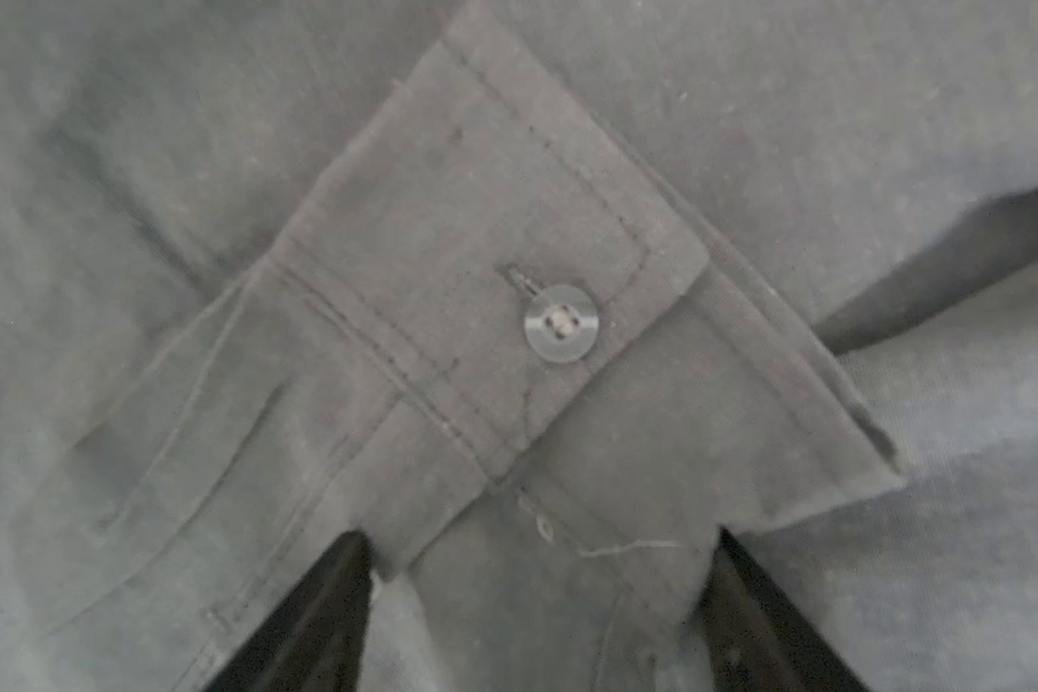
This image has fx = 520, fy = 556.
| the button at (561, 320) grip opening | 1.2 cm |
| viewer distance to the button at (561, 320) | 8.2 cm |
